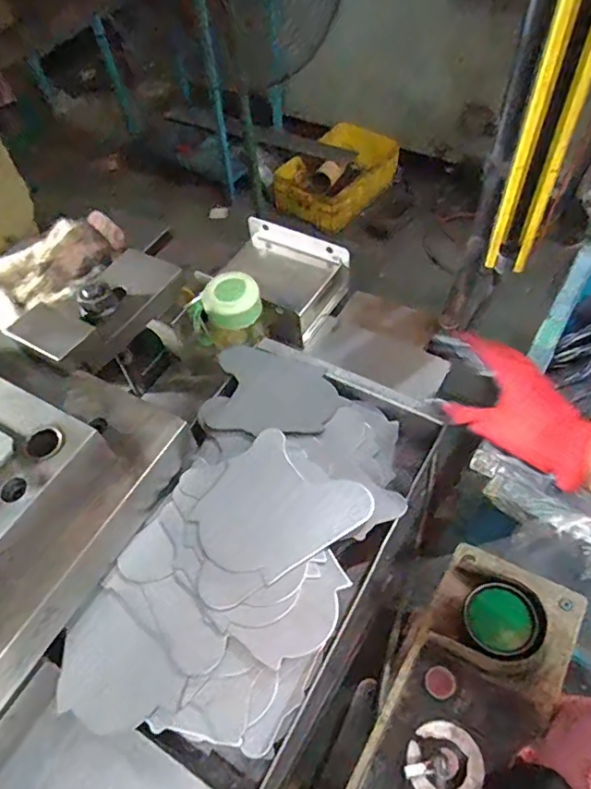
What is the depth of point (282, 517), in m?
0.48
